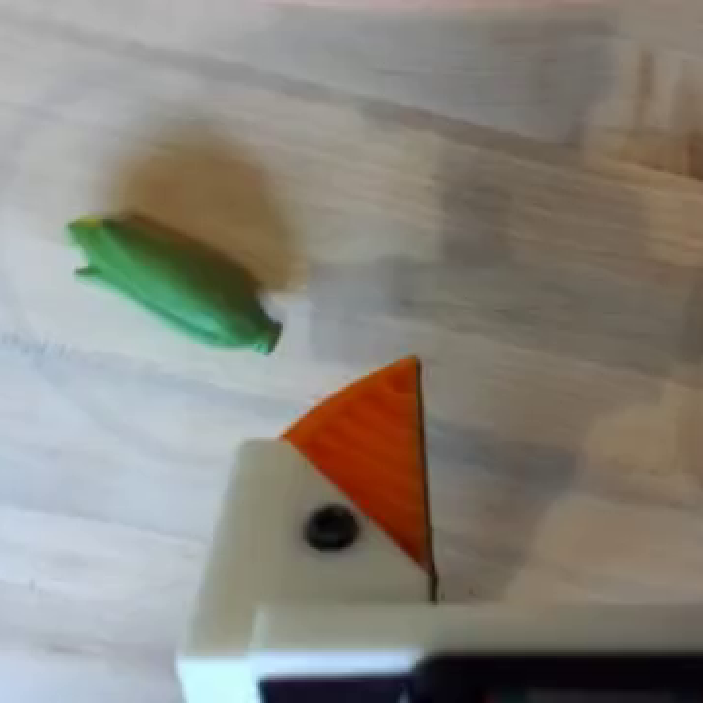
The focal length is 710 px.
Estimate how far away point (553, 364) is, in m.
0.337
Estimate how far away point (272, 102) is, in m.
0.299
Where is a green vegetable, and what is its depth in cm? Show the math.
Pixel: (174, 284)
Edge pixels: (69, 223), (280, 333)
Size in the image = √((280 − 69)² + (333 − 223)²) = 238 px
Actual size ≈ 9.5 cm
Distance = focal length × actual size ÷ size in the image = 710 × 9.5 ÷ 238 = 28.3 cm
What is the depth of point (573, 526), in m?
0.363
